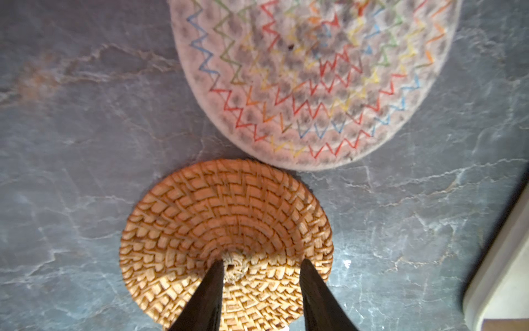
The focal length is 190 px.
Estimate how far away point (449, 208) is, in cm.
10.7
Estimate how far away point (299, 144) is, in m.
0.08
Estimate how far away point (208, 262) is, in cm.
9.4
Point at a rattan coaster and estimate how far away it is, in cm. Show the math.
Location: (232, 210)
Edge pixels: (121, 243), (333, 247)
Size in pixels = sqrt((333 - 121)^2 + (247 - 243)^2) = 212 px
Physical size: about 10.4 cm
Distance = focal length * physical size / size in pixels = 190 * 10.4 / 212 = 9.3 cm
